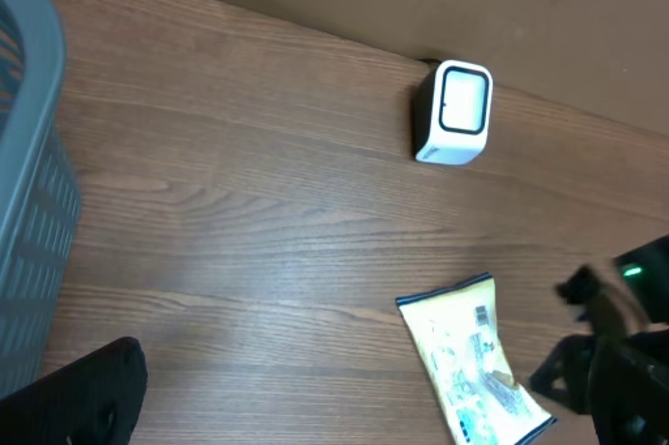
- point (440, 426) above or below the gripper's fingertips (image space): Below
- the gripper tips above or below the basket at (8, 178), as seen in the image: Below
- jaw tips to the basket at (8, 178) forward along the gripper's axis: 11.0 cm
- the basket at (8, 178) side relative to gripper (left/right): Left
